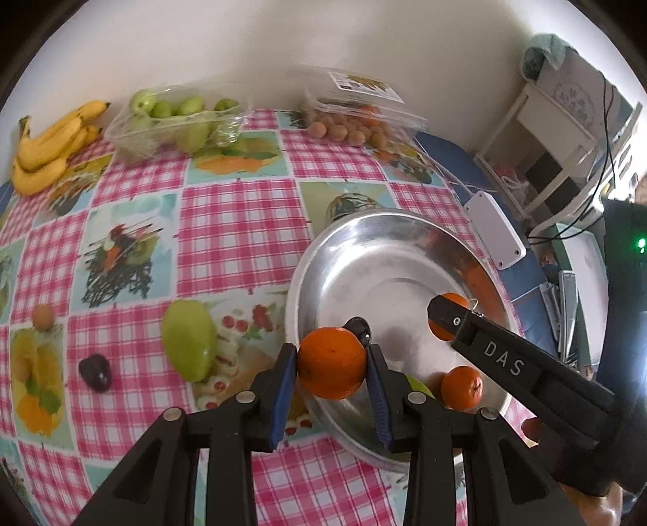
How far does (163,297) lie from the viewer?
6.60 inches

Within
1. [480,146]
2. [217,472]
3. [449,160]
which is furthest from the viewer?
[480,146]

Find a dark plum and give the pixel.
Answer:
[95, 371]

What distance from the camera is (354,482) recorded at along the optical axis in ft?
0.469

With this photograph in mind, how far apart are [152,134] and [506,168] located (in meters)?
0.706

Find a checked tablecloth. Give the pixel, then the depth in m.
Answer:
(239, 227), 0.213 m

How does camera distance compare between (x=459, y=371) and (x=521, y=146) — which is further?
(x=521, y=146)

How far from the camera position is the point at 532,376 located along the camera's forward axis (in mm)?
59

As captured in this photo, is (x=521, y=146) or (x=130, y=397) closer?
(x=130, y=397)

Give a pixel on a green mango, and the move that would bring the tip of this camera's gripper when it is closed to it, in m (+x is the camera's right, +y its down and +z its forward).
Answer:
[189,339], offset (-0.085, -0.001, 0.003)

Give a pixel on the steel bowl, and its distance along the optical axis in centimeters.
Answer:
(388, 227), 23.3 centimeters

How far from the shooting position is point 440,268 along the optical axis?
9.98 inches

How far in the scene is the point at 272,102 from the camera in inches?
12.73

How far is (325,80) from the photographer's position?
10.04 inches

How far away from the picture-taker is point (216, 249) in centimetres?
19.9

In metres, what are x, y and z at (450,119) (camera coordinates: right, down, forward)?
(0.277, -0.372, 0.420)

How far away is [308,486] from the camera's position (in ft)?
0.443

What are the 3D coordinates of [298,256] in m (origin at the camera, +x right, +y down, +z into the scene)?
(-0.026, -0.025, 0.218)

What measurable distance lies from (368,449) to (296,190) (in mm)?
245

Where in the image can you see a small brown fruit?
(43, 318)

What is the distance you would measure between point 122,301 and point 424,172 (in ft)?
1.377

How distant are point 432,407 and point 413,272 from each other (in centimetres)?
19.3
